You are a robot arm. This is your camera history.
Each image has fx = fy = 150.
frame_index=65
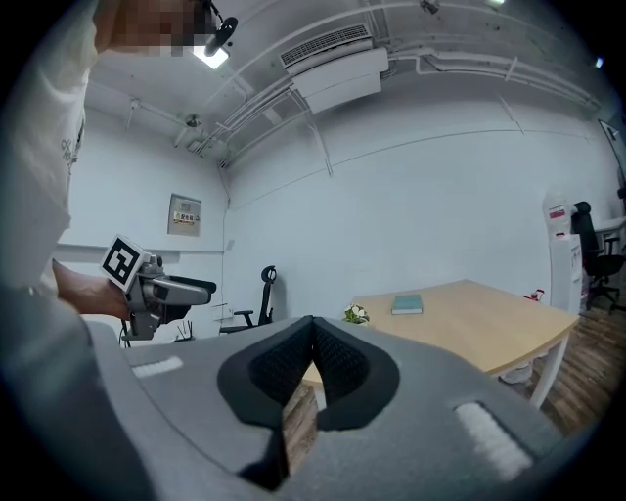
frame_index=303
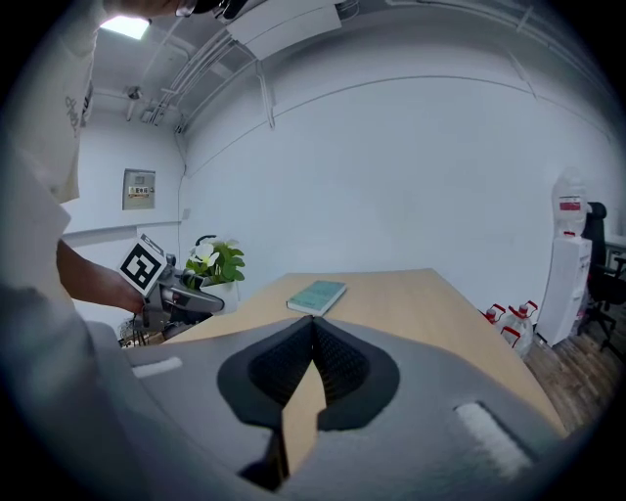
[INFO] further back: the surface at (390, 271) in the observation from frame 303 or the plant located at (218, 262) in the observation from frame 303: the surface at (390, 271) in the observation from frame 303
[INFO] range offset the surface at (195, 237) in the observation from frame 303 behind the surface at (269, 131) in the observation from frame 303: 2.1 ft
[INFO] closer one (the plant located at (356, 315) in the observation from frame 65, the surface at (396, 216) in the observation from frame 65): the plant located at (356, 315) in the observation from frame 65
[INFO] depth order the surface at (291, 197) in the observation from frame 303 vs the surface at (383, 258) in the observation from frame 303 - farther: the surface at (291, 197) in the observation from frame 303
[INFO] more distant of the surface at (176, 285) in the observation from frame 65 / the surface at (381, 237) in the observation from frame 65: the surface at (381, 237) in the observation from frame 65
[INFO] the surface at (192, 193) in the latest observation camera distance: 5.3 ft
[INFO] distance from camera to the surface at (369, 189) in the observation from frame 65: 4.2 ft
